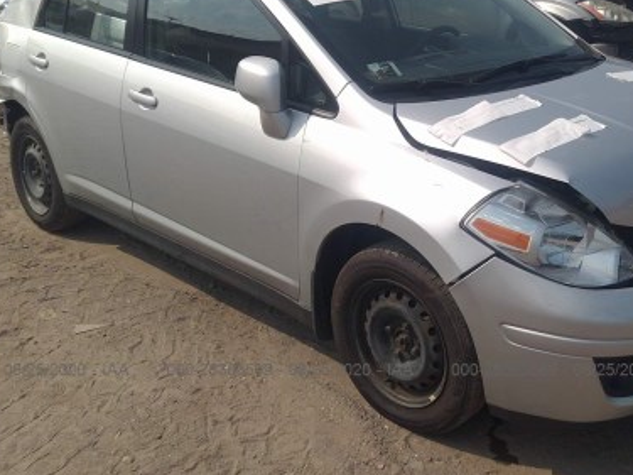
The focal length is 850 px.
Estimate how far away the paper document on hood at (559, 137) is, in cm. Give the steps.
Endpoints: (509, 156), (592, 118)
Real size: about 31.5 cm
Size in the image = sqrt((592 - 509)^2 + (156 - 118)^2) = 91 px
Distance = focal length * real size / size in the image = 850 * 31.5 / 91 = 294.2 cm
